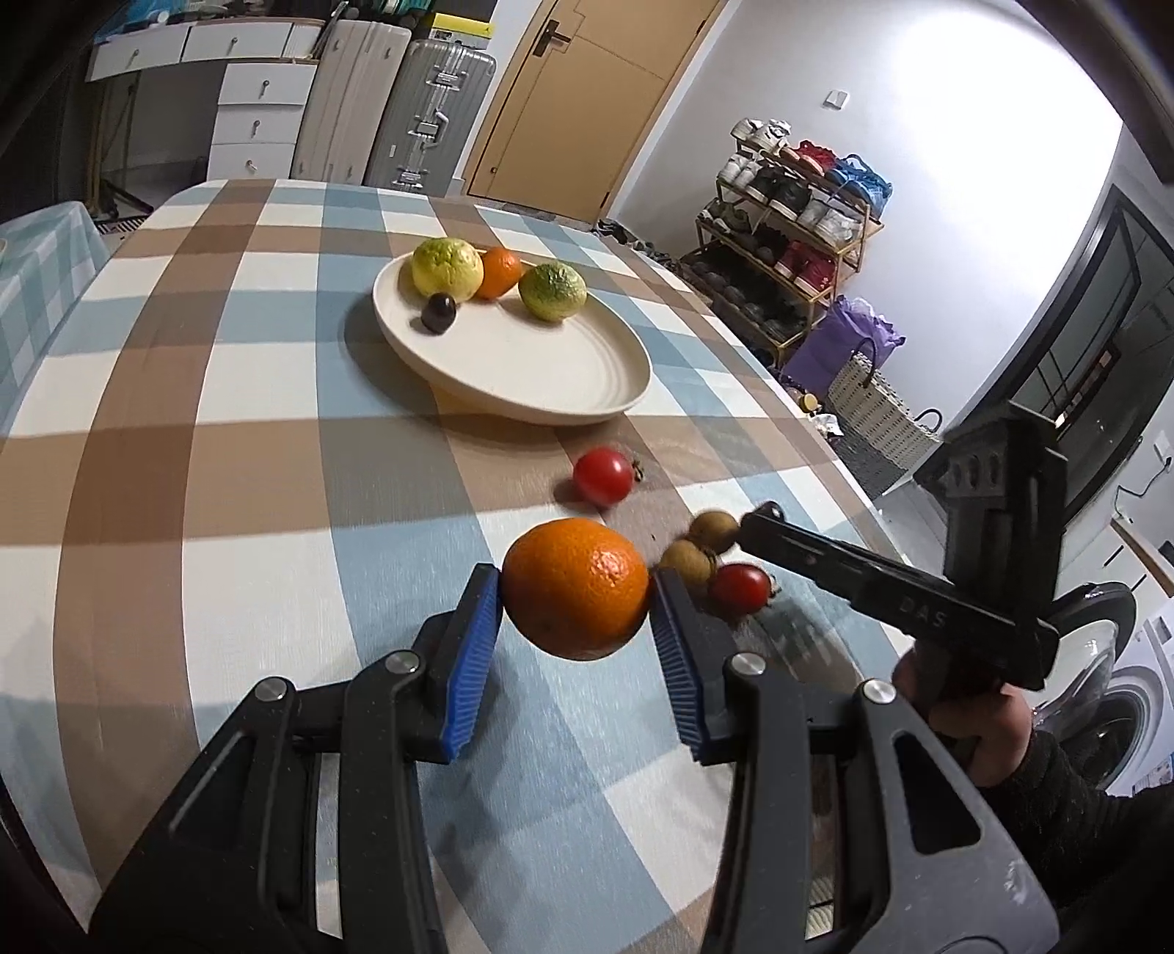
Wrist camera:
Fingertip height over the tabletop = 5.6 cm
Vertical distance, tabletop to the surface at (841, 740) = 10.8 cm
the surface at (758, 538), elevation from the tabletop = 4.6 cm
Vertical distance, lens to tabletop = 16.1 cm
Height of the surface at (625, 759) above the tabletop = 0.0 cm
